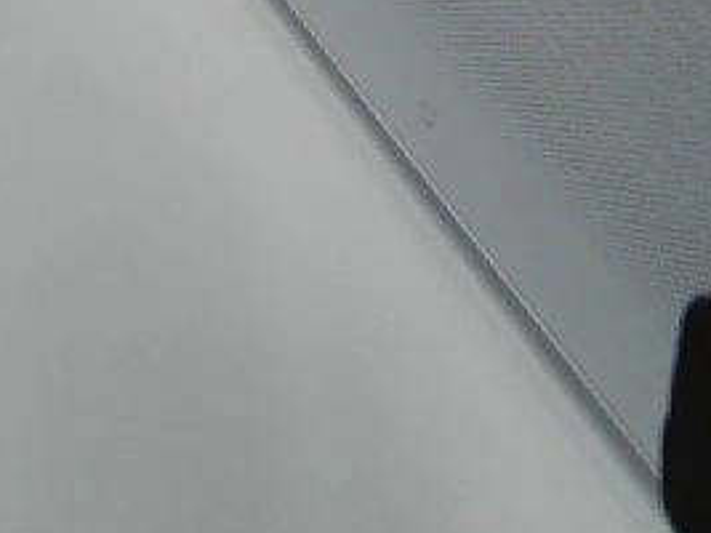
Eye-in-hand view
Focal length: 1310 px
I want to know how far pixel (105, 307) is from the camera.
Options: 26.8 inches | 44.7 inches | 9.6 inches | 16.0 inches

16.0 inches

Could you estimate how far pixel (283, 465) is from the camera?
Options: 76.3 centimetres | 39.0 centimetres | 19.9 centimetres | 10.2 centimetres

39.0 centimetres

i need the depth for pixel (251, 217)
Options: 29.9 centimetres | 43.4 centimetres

43.4 centimetres

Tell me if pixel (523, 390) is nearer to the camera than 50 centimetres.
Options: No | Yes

Yes

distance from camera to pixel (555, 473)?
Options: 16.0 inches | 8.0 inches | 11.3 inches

16.0 inches

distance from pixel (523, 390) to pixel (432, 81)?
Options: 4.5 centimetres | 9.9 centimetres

9.9 centimetres

